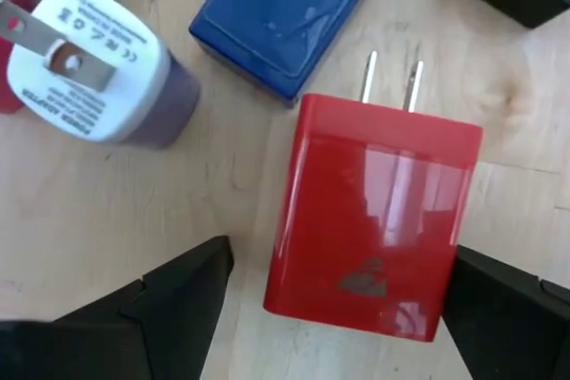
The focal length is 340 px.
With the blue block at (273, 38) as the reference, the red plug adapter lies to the right in the picture.
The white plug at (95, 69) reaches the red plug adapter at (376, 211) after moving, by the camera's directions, 2.5 inches right, 1.2 inches down and 0.4 inches forward.
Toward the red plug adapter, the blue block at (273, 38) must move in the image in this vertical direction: down.
